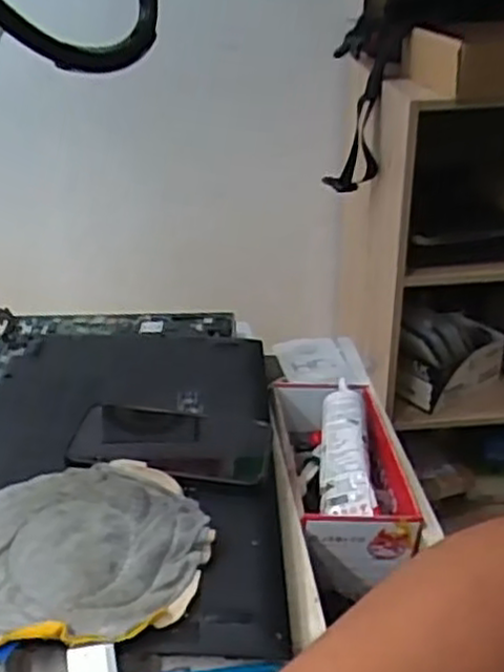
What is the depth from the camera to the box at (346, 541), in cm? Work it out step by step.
Edges: (294, 382), (355, 601)
Actual size across the view ≈ 19.2 cm
Apparent size = √((355 − 294)² + (601 − 382)²) = 227 px
Focal length ≈ 770 px
Distance from the camera = focal length × actual size / apparent size = 770 × 19.2 / 227 = 65.1 cm
